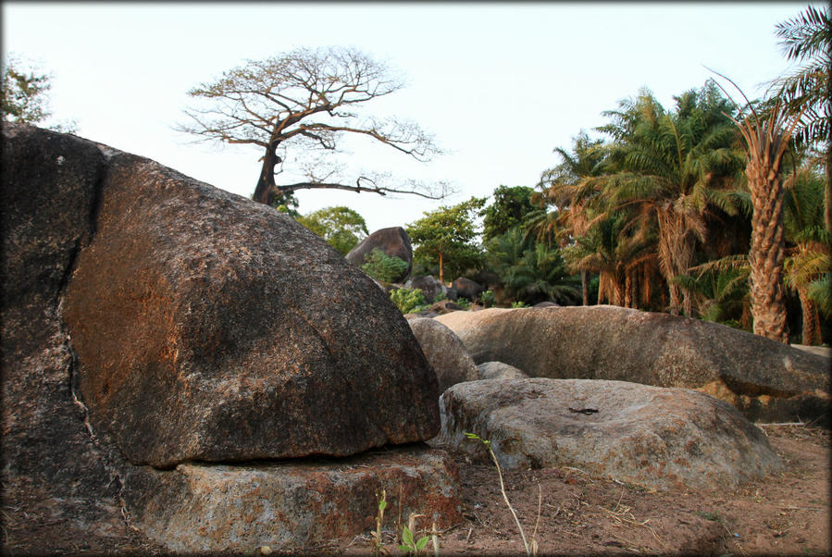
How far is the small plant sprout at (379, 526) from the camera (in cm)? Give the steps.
Edges: (382, 489), (376, 556)
True size ≈ 20.2 cm
Apparent size = √((382 − 376)² + (556 − 489)²) = 67 px
Focal length ≈ 600 px
Depth = focal length × true size ÷ apparent size = 600 × 20.2 ÷ 67 = 180.9 cm
